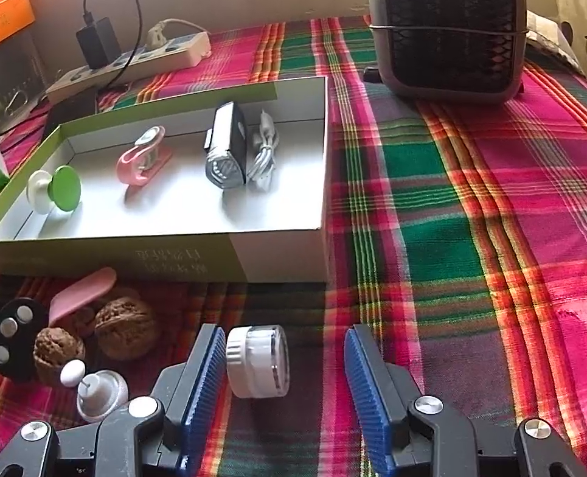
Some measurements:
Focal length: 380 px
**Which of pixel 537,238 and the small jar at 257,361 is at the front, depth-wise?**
the small jar at 257,361

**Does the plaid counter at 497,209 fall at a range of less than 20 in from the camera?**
yes

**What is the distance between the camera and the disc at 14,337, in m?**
0.146 m

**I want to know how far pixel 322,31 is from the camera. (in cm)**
43.4 cm

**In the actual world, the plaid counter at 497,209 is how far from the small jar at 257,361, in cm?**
14.7 cm

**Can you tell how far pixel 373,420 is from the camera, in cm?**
8.0 cm

